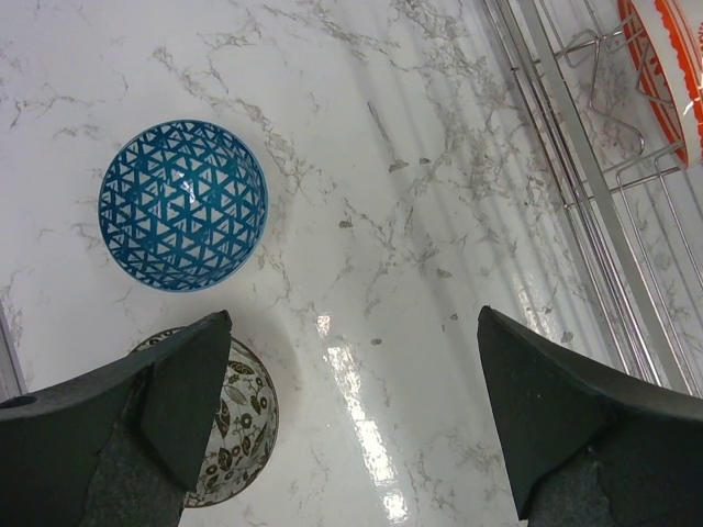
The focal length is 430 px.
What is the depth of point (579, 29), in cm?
33.8
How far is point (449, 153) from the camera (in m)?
0.337
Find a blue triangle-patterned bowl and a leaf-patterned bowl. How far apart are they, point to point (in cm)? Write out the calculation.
Blue triangle-patterned bowl: at (183, 197), depth ≈ 33.4 cm
Leaf-patterned bowl: at (245, 427), depth ≈ 32.0 cm
Offset across the image ≈ 18.2 cm
Depth offset = 33.4 − 32.0 = 1.4 cm
Total distance = √(offset across the image² + depth offset²) = √(18.2² + 1.4²) = 18.3 cm
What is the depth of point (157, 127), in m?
0.292
